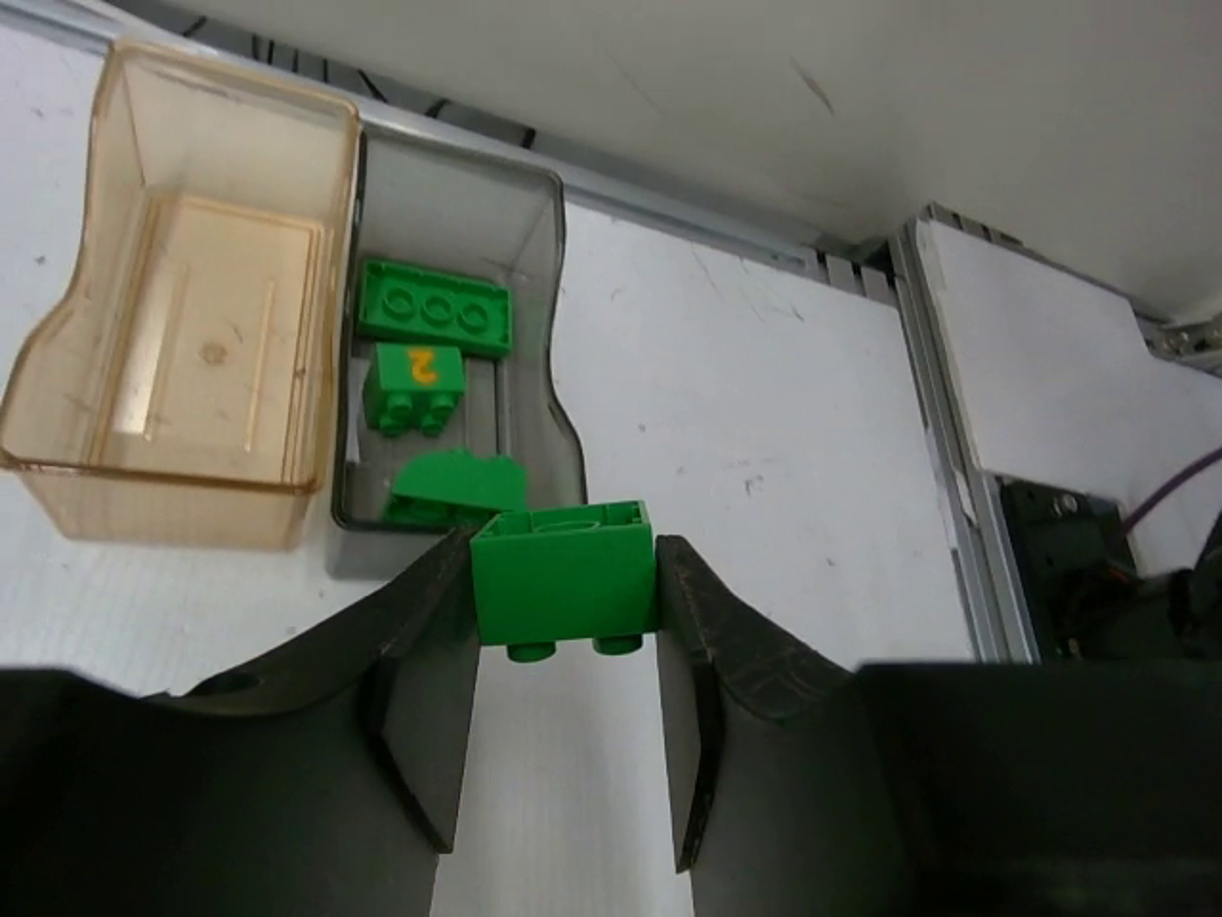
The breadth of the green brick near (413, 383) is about 38 millimeters.
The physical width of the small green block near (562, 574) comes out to 31 millimeters.
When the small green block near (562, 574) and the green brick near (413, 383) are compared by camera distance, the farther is the green brick.
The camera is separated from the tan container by 269 millimeters.
